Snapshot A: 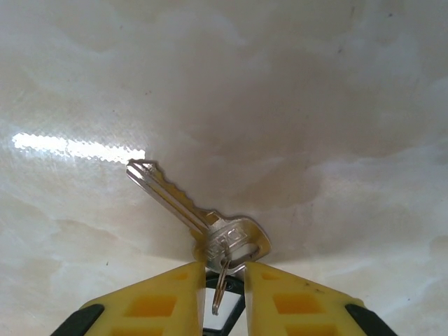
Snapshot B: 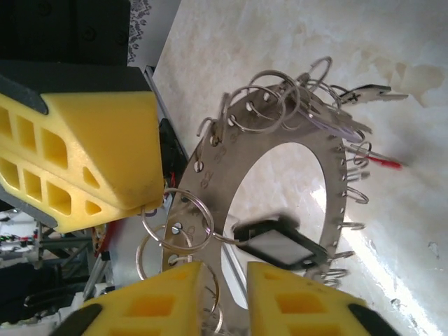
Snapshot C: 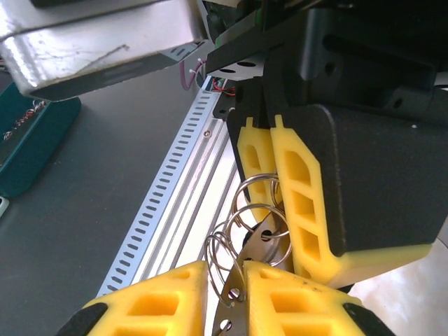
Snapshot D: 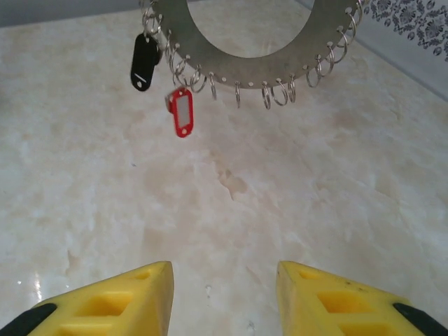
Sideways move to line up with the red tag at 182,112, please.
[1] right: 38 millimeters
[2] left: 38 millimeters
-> 2
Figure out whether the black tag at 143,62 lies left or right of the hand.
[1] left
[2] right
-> 1
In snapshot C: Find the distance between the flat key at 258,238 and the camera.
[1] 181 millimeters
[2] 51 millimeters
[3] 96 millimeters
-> 3
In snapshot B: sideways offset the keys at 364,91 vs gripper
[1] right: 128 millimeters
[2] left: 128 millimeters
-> 1
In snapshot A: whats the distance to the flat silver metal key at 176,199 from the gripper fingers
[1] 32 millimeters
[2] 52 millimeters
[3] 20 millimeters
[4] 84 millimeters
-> 1
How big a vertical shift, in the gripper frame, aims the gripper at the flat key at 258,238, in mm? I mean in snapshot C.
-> up: 9 millimeters
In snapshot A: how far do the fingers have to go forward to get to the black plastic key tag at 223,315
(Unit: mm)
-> 8 millimeters
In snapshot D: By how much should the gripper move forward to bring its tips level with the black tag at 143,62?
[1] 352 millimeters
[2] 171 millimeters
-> 2
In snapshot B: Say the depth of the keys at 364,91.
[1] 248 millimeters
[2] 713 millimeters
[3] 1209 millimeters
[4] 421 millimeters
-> 1
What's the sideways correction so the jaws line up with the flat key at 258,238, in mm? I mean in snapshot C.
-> right: 11 millimeters
